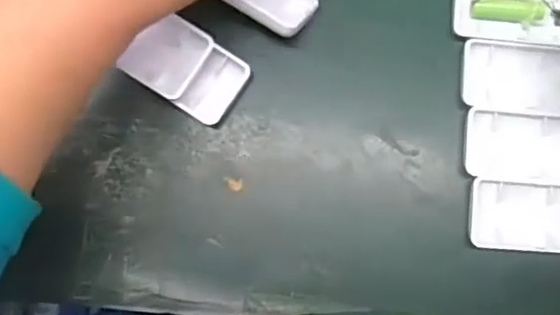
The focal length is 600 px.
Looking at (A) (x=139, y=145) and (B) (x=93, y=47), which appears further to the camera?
(A) (x=139, y=145)

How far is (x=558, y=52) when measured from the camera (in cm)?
37.8

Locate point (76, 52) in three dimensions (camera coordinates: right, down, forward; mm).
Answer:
(-90, -47, 286)

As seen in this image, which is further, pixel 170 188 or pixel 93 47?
pixel 170 188

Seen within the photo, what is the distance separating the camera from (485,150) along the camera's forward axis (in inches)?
14.69

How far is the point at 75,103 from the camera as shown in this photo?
0.969ft

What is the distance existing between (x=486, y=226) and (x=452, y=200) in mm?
28

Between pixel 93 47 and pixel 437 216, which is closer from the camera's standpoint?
pixel 93 47

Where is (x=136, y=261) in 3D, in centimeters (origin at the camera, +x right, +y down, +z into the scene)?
(-8.6, 6.3, 38.3)

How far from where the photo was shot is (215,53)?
1.265 ft

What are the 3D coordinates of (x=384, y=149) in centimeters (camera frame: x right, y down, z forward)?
(6.8, -0.5, 38.5)

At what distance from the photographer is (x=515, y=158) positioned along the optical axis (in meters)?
0.38

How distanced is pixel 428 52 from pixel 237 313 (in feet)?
0.68

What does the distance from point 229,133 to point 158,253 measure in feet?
0.28

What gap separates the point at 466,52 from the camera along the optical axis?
375mm

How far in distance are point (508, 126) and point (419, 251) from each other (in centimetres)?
10.1

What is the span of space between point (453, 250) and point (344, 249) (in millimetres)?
71

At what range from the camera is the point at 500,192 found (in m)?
0.38

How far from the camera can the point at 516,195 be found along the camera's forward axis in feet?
1.23

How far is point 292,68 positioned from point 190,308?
16.4 centimetres

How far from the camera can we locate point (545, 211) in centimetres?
37.6
